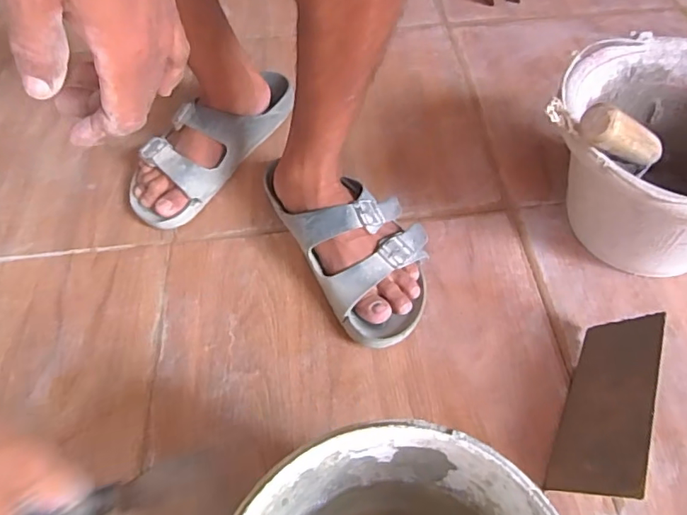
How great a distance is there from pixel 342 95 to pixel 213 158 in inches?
9.04

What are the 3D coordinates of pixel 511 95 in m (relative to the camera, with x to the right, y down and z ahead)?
(0.241, -0.230, 0.737)

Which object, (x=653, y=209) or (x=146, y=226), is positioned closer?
(x=653, y=209)

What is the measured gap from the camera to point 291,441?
469 millimetres

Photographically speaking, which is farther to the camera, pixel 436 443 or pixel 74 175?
pixel 74 175

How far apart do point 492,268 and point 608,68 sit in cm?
24.0

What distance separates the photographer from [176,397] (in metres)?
0.500

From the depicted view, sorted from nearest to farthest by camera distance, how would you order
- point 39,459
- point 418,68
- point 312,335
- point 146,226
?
point 39,459 < point 312,335 < point 146,226 < point 418,68

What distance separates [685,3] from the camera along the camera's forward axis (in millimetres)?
840

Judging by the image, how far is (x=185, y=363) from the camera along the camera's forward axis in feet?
1.708

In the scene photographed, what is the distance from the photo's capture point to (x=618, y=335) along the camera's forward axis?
1.541 feet

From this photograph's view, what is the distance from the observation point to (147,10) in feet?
0.859

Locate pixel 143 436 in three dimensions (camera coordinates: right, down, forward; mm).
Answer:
(-177, 161, 480)

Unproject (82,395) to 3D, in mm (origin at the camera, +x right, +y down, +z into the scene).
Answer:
(-243, 130, 505)

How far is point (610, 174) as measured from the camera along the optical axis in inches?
16.66

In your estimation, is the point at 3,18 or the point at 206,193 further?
the point at 3,18

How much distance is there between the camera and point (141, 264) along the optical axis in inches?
23.40

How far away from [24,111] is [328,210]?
50.5 centimetres

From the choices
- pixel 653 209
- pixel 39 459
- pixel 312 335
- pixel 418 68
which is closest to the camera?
pixel 39 459

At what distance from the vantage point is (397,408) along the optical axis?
18.92 inches

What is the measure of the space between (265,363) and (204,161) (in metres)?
0.257

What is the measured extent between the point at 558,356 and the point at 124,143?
589 mm

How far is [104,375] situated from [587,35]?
81.7 centimetres
